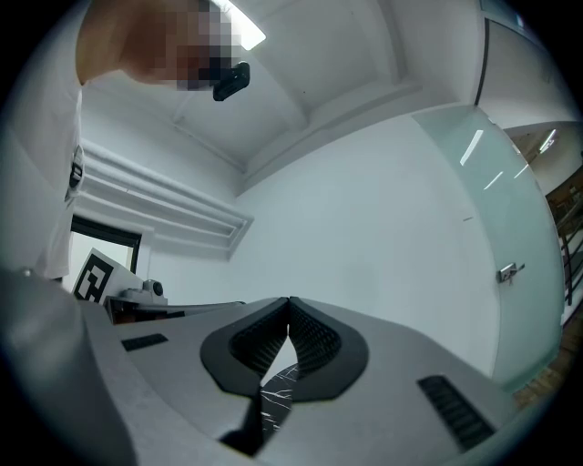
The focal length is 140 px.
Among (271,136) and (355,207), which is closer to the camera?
(355,207)

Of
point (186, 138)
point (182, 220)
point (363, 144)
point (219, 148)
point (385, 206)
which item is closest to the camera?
point (385, 206)

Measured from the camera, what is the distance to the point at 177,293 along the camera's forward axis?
3.376 ft

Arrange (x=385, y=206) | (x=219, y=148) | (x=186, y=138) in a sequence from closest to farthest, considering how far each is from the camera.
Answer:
(x=385, y=206), (x=186, y=138), (x=219, y=148)

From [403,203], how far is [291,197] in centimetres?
94.8

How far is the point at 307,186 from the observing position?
49.48 inches

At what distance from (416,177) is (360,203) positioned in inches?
18.82

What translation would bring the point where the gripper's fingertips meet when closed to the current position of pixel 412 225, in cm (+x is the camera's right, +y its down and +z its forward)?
(79.2, -10.0, 63.2)

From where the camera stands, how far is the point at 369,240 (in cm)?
88.0

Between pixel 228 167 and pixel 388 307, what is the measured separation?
8.477 ft

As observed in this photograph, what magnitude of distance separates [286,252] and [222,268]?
0.913 m

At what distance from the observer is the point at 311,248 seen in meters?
1.105

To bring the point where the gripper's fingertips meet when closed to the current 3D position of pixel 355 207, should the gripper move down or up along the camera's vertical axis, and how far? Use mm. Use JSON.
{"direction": "up", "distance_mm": 237}

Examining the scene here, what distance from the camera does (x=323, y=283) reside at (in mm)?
984

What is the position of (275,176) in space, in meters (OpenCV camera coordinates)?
(-0.199, -0.656, 1.531)

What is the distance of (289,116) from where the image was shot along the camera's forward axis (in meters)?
1.533

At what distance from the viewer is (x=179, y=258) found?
1165 mm

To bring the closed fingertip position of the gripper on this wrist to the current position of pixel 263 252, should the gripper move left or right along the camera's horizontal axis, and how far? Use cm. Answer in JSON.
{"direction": "left", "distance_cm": 28.6}

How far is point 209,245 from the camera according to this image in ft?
4.920

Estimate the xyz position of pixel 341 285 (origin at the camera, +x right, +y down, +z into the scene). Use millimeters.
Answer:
(344, 377, 914)

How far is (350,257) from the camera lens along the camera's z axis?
0.927 meters

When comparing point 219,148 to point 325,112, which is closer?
point 325,112

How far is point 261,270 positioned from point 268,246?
25.5 cm

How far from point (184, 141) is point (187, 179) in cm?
65.2

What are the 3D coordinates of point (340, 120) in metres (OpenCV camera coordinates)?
(0.597, -1.406, 1.401)

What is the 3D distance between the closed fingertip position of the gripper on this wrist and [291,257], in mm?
1089
